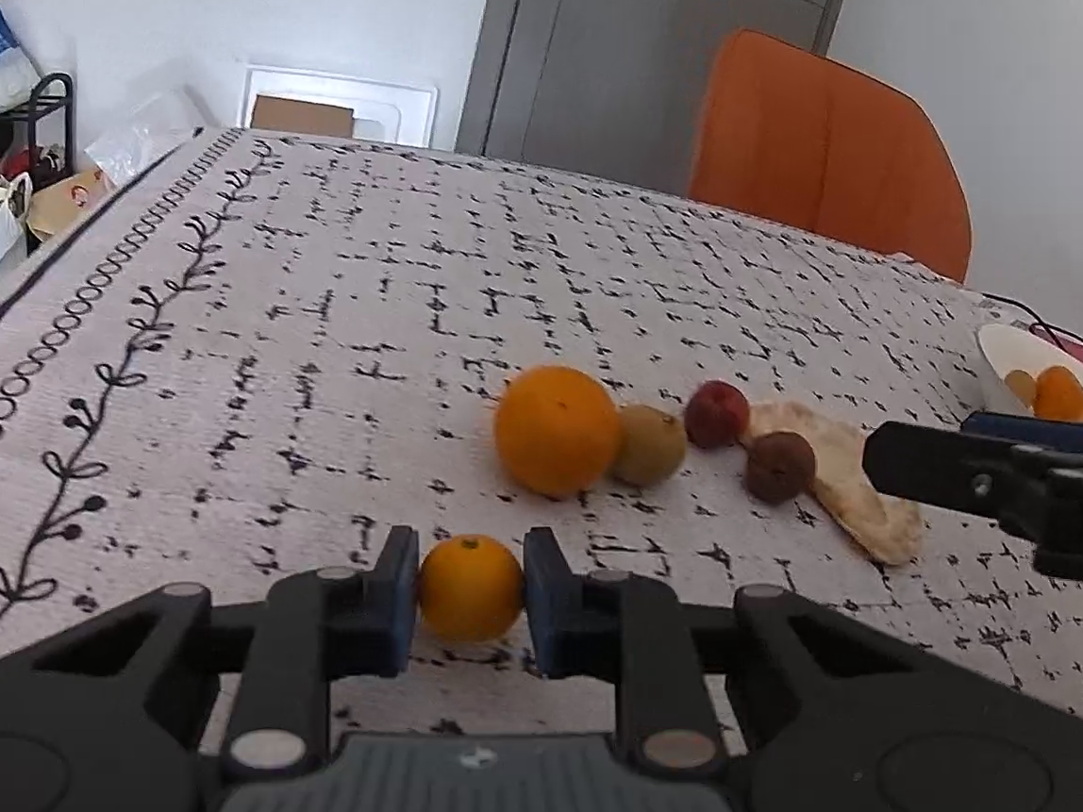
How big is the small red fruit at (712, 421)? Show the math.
Actual size: about 2.6 cm
Edge pixels: (697, 445), (735, 388)
Apparent size = sqrt((735 - 697)^2 + (445 - 388)^2) = 69 px
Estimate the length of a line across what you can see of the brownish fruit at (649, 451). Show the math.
Actual size: about 2.6 cm
Edge pixels: (645, 486), (656, 408)
Apparent size = sqrt((656 - 645)^2 + (486 - 408)^2) = 79 px
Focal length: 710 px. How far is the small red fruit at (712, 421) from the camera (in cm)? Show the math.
Distance = focal length * actual size / apparent size = 710 * 2.6 / 69 = 26.8 cm
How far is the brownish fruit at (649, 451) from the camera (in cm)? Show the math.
Distance = focal length * actual size / apparent size = 710 * 2.6 / 79 = 23.4 cm
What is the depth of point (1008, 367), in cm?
35.1
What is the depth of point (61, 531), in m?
0.159
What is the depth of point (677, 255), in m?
0.407
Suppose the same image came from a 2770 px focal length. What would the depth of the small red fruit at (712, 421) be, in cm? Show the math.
Distance = focal length * actual size / apparent size = 2770 * 2.6 / 69 = 104.4 cm
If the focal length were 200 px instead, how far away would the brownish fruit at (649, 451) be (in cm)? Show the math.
Distance = focal length * actual size / apparent size = 200 * 2.6 / 79 = 6.6 cm
